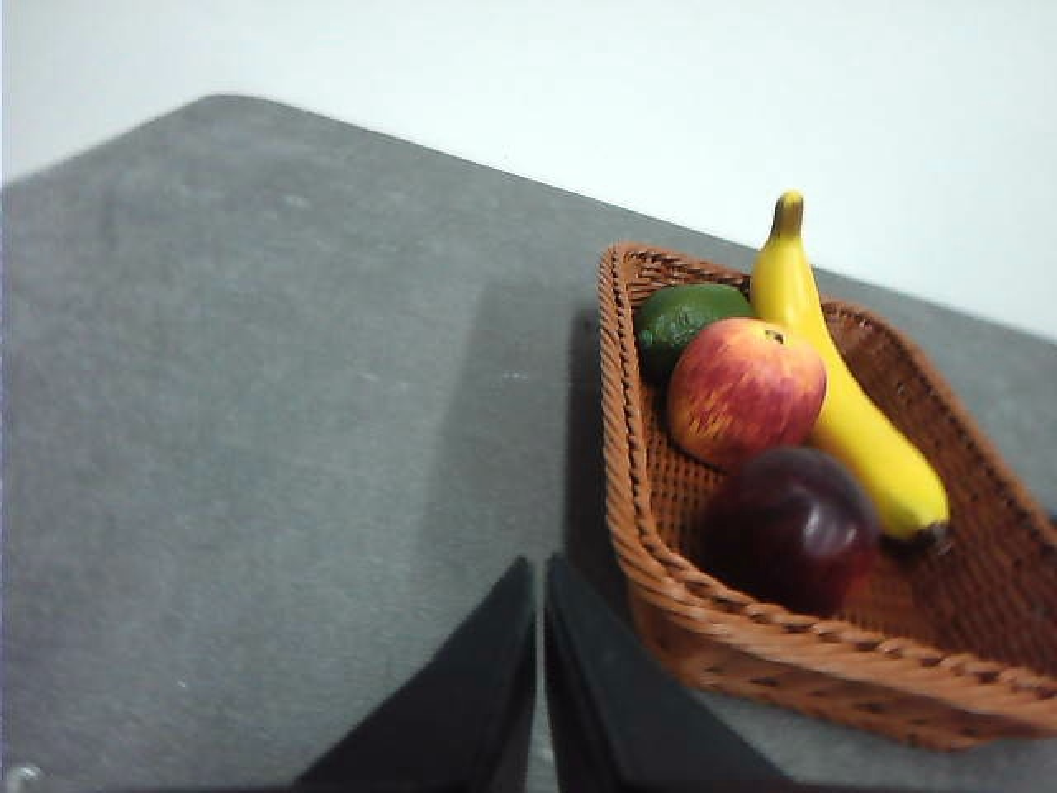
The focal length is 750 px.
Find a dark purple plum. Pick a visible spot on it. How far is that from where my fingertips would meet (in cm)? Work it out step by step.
Where the fingertips would meet: at (547, 577), depth ≈ 12.3 cm
Dark purple plum: at (796, 526), depth ≈ 26.4 cm
Forward = object depth - fingertip depth = 26.4 - 12.3 = 14.1 cm
Right of the fingertips ≈ 8.9 cm
Down from the fingertips ≈ 1.6 cm
Distance = sqrt(forward^2 + right^2 + down^2) = sqrt(14.1^2 + 8.9^2 + 1.6^2) = 16.8 cm
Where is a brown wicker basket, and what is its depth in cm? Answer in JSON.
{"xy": [777, 641], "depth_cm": 21.5}
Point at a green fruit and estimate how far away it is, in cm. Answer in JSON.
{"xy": [686, 319], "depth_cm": 38.9}
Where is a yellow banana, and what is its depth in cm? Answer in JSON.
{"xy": [843, 405], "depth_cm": 37.6}
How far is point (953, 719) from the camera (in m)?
0.246
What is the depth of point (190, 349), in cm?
33.9
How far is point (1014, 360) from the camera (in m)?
0.683
